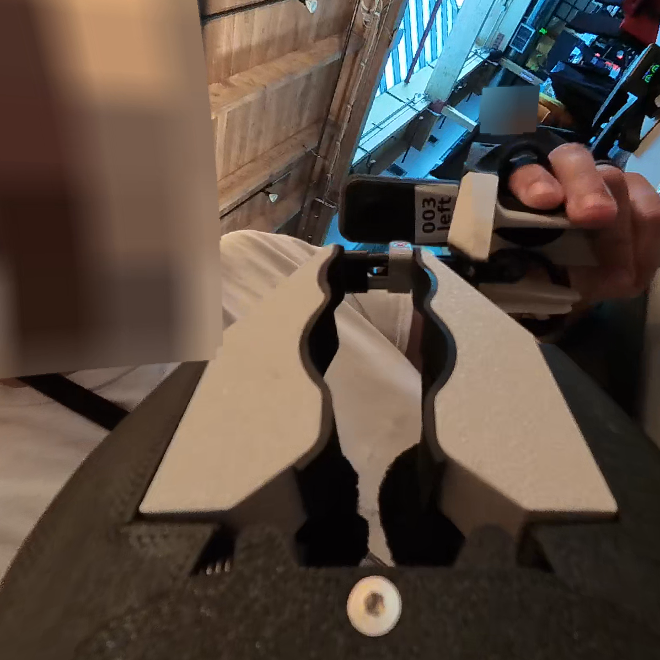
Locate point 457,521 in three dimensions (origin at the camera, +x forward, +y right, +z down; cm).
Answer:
(7.6, 2.3, 3.2)

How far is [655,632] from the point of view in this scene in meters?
0.049

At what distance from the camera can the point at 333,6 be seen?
15.388 ft

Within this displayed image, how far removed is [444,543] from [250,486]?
19.6cm

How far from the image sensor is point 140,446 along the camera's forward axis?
79 mm

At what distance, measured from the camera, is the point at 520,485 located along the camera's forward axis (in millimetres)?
65

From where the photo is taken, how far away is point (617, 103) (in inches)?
45.28

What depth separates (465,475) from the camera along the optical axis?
6.8 cm

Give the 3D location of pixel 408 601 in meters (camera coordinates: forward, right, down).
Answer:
(0.052, 0.010, 0.030)

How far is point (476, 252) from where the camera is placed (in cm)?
14.5

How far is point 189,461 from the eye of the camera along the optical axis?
7.5 centimetres

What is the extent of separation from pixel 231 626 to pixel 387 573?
0.018m

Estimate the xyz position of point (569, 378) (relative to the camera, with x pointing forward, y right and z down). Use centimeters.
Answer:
(8.1, 4.7, 0.9)

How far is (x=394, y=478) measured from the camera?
26.3cm
